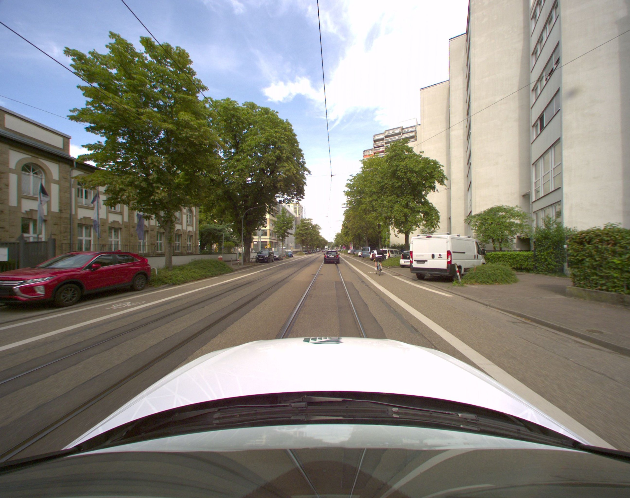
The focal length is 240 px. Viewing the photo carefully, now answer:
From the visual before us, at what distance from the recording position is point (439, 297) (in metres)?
7.68

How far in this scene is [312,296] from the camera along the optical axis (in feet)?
25.1

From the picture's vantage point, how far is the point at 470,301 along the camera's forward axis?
7211 millimetres

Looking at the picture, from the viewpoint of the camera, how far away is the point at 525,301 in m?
6.67

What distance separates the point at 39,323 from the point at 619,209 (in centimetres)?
2362

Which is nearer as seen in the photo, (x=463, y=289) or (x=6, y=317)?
(x=6, y=317)

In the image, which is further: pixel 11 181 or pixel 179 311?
pixel 11 181

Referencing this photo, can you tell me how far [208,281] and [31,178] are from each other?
1412cm

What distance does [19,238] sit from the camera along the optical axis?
1422 cm

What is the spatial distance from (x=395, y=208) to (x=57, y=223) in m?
25.2

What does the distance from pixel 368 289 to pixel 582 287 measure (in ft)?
20.2

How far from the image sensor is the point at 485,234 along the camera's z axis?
1799 centimetres

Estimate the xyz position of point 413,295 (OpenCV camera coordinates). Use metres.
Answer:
(3.18, 1.60, 7.94)

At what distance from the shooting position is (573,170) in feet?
43.7

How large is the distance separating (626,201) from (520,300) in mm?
12203

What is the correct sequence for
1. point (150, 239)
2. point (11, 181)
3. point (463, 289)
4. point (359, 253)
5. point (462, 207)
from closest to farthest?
point (463, 289), point (11, 181), point (150, 239), point (462, 207), point (359, 253)

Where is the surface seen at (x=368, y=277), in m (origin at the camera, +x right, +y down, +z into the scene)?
(2.73, 1.63, 13.15)

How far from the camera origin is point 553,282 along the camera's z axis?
10144 mm

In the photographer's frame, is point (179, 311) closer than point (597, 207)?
Yes

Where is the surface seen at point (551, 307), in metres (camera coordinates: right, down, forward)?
(5.73, 1.47, 5.83)

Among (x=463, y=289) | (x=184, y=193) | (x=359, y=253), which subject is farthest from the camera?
(x=359, y=253)

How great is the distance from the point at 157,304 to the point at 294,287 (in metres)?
4.52

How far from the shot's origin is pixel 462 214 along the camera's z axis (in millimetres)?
26704
